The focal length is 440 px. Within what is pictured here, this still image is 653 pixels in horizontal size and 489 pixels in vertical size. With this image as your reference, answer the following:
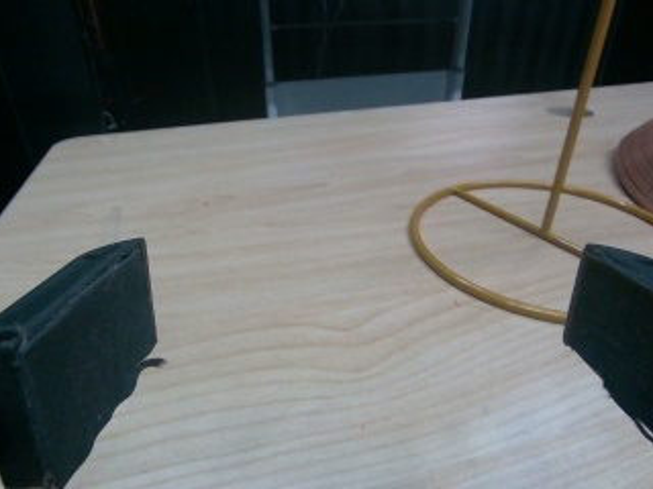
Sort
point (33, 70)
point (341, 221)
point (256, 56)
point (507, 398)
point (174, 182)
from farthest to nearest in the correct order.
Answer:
point (256, 56)
point (33, 70)
point (174, 182)
point (341, 221)
point (507, 398)

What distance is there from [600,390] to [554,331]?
34 millimetres

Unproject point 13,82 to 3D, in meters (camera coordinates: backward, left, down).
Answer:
(-1.171, 0.845, -0.438)

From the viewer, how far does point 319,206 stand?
313mm

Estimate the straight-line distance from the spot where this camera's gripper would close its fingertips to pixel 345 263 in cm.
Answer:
13.6

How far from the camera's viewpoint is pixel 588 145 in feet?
1.34

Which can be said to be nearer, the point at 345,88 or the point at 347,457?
the point at 347,457

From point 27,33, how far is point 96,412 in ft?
4.73

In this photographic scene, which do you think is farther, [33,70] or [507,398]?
[33,70]

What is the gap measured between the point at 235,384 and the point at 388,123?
1.222 ft

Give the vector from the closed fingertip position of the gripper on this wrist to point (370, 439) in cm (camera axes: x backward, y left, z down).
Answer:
(-4.1, -0.8, 6.0)

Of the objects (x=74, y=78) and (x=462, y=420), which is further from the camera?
(x=74, y=78)

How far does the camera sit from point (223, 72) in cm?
154.6

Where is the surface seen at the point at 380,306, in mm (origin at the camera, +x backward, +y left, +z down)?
(-217, -26, 30)

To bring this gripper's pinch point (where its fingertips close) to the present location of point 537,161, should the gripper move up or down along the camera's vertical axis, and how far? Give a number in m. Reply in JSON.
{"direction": "up", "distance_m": 0.078}

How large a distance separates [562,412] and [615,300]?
10.3 cm

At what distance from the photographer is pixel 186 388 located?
17.5 cm

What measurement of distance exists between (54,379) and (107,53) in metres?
1.87

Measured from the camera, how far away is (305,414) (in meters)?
0.16

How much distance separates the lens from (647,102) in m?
0.53

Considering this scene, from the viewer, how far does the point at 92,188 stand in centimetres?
34.9

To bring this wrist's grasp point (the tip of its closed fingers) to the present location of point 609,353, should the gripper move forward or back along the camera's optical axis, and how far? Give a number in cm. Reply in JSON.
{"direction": "back", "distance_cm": 3.1}

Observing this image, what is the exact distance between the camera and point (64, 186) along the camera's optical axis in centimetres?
35.6

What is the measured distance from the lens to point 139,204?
32.3cm

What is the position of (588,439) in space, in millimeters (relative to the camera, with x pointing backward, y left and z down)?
(-153, -90, 67)

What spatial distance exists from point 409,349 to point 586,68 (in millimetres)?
165

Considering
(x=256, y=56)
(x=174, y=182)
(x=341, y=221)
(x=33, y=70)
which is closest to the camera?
(x=341, y=221)
